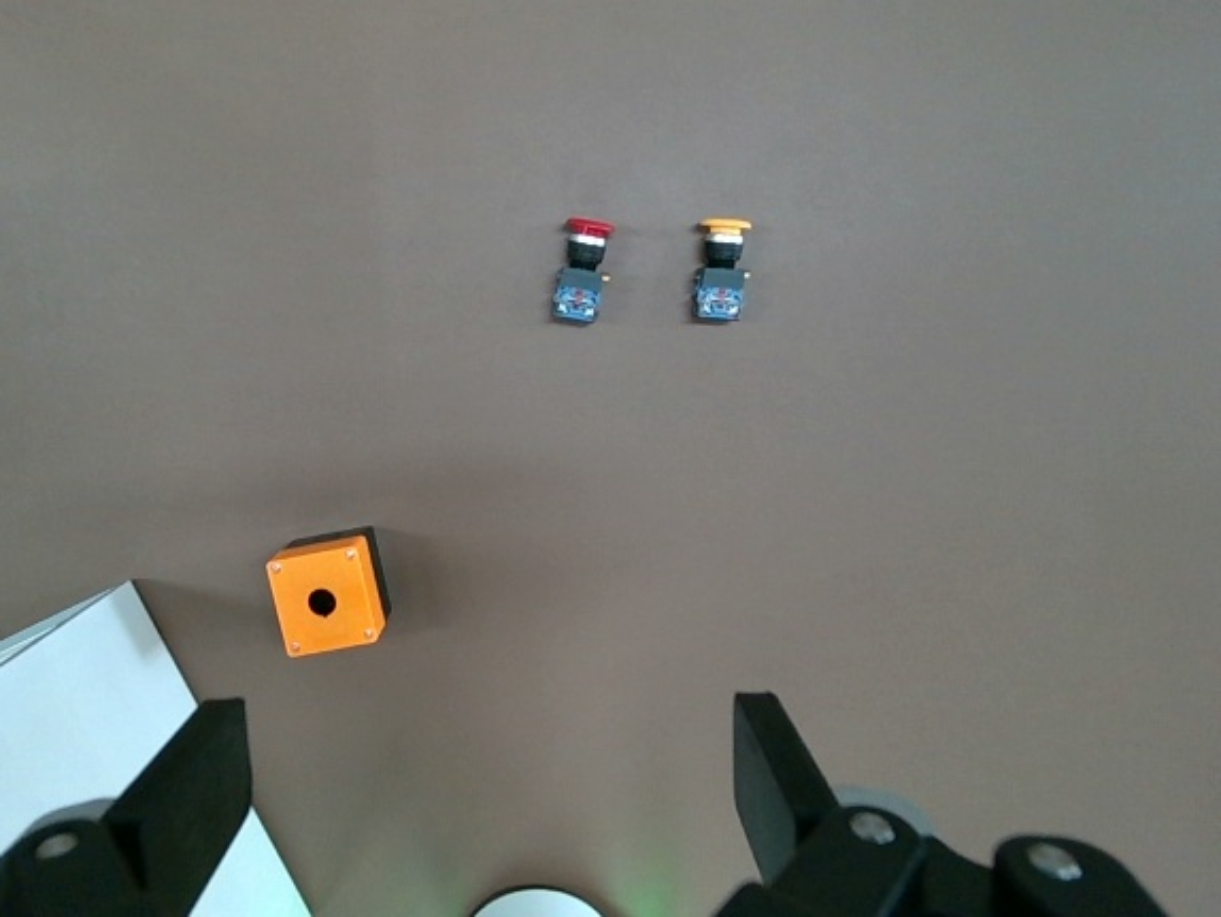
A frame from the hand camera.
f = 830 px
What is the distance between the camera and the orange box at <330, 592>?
It's 0.630 meters away.
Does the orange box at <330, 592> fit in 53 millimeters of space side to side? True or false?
False.
